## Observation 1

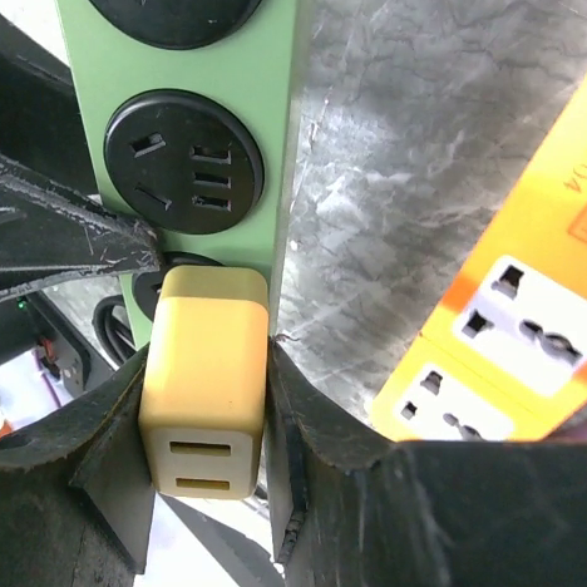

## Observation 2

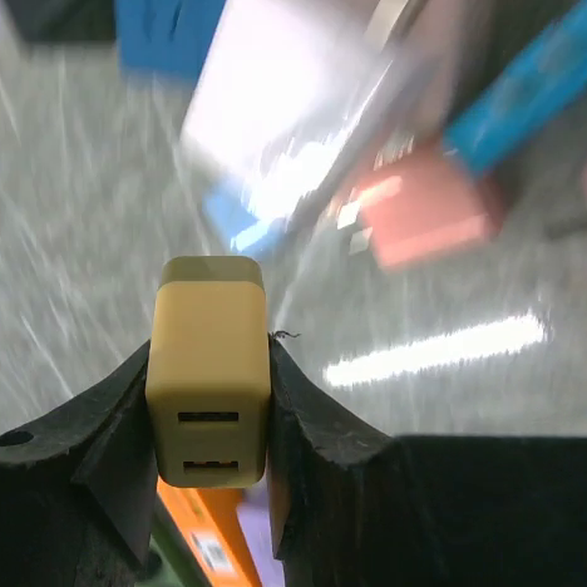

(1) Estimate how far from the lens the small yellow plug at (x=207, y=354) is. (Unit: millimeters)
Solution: about 105 millimeters
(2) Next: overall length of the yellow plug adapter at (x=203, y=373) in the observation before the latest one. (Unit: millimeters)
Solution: about 56 millimeters
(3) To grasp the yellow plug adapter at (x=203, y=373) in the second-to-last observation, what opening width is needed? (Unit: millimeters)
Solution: about 25 millimeters
